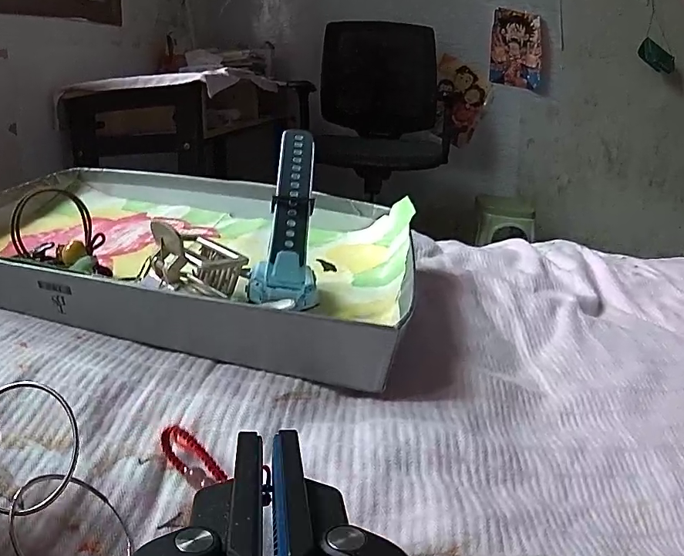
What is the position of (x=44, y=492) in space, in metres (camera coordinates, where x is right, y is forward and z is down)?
(-0.100, 0.127, 0.073)

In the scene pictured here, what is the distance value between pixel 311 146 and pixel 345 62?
1.68m

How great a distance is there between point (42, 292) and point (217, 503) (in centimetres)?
19.6

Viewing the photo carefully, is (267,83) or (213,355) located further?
(267,83)

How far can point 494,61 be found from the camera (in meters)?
1.92

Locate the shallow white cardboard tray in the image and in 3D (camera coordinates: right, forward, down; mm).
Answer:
[176, 320], at (-80, 219, 20)

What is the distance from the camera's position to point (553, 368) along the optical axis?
0.965 feet

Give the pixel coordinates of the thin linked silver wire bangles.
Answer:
(38, 443)

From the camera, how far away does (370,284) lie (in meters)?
0.33

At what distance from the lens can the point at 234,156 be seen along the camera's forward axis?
6.904ft

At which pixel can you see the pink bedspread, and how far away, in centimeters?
[562, 422], 23.2 centimeters

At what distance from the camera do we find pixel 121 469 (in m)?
0.15

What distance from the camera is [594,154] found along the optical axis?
2014mm

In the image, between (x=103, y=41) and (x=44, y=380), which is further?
(x=103, y=41)

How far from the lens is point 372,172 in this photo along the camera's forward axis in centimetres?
164.1

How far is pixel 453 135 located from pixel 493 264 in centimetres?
171.5

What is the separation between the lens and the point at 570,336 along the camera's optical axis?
0.34m

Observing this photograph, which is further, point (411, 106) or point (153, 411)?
point (411, 106)

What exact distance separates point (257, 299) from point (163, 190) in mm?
241

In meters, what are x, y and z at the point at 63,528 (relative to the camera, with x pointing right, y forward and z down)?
(-0.087, 0.117, 0.081)
